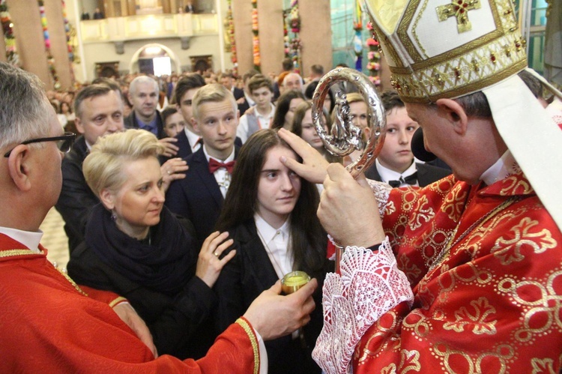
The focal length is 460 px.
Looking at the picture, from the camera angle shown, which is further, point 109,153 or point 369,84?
point 109,153

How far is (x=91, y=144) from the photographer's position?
3236 millimetres

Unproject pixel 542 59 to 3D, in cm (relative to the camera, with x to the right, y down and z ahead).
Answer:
(238, -116, 420)

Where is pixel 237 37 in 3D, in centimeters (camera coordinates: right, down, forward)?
(-143, -485, 1505)

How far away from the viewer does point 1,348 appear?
3.43 ft

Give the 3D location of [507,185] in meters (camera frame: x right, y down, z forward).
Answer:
(0.52, 0.00, 1.06)

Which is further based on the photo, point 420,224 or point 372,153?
point 420,224

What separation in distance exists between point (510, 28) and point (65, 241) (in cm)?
634

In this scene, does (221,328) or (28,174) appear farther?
(221,328)

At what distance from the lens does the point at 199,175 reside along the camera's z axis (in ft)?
9.91

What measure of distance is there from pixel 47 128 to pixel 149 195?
0.95 metres

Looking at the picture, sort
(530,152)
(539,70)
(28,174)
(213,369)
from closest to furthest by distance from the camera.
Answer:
1. (530,152)
2. (28,174)
3. (213,369)
4. (539,70)

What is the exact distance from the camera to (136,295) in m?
2.01

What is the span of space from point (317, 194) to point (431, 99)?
1.23 m

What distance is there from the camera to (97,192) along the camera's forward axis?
7.16 feet

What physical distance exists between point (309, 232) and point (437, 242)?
3.08 feet

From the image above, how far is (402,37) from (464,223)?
500 mm

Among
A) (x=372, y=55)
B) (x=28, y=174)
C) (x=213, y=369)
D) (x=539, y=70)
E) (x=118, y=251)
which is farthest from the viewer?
(x=372, y=55)

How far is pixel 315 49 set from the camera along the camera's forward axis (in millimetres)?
10586

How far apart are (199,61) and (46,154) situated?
28683 mm

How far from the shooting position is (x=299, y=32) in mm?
10781

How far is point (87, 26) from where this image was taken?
27781 millimetres

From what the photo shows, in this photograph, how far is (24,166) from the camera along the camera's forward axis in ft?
3.80
